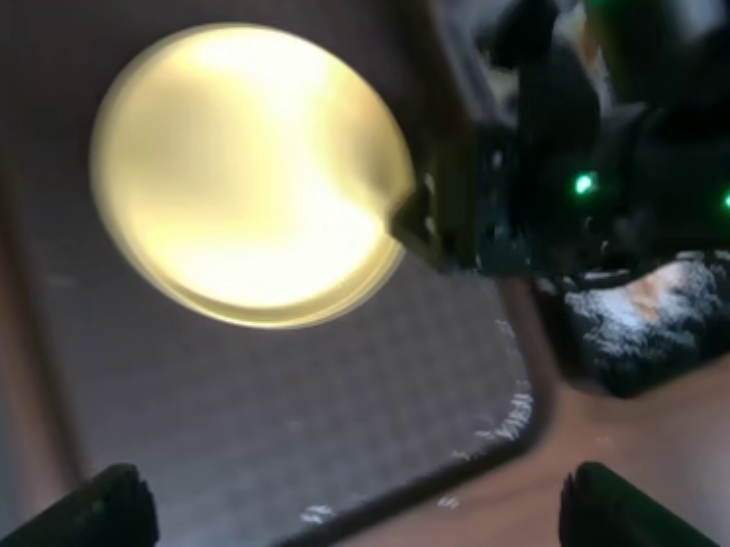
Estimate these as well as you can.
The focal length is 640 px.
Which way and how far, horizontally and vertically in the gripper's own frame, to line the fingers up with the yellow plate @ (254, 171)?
5.8 cm left, then 4.4 cm down
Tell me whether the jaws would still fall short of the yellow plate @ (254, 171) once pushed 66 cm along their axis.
nope
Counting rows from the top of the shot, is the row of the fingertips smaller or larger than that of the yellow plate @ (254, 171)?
larger
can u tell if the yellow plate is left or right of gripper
left
